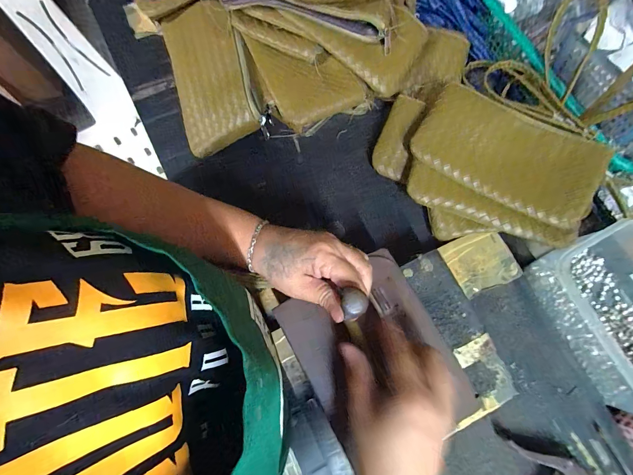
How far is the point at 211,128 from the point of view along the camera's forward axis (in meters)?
0.386

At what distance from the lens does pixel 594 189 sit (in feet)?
1.121

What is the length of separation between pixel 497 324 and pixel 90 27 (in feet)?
3.317

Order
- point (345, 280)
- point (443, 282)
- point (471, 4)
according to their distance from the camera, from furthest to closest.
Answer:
point (471, 4)
point (443, 282)
point (345, 280)

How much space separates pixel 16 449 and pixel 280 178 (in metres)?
0.352

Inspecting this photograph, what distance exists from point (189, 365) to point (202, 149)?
0.978 feet

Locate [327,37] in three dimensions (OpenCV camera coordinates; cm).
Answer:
(1.4, -24.5, 37.9)

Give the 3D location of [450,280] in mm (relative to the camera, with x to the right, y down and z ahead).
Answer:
(145, 47, 335)

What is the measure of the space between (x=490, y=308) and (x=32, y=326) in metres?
0.403

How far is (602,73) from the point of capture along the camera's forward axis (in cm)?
36.2

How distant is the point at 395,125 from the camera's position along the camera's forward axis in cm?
41.2

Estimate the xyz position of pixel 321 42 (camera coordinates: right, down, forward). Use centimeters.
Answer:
(0.7, -23.9, 38.0)

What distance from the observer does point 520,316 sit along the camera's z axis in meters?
0.367

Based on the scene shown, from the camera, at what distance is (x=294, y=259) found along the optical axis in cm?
25.1

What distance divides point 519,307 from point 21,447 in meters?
0.434

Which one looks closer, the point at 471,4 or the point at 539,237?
the point at 539,237

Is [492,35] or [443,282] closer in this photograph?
[443,282]

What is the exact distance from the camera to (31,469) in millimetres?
117

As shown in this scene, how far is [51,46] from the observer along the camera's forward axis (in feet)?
2.395

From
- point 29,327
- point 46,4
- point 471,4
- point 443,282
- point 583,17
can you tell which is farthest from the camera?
point 46,4

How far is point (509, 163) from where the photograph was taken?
1.208ft

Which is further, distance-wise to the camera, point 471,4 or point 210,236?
point 471,4

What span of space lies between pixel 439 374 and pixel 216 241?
20.8 centimetres
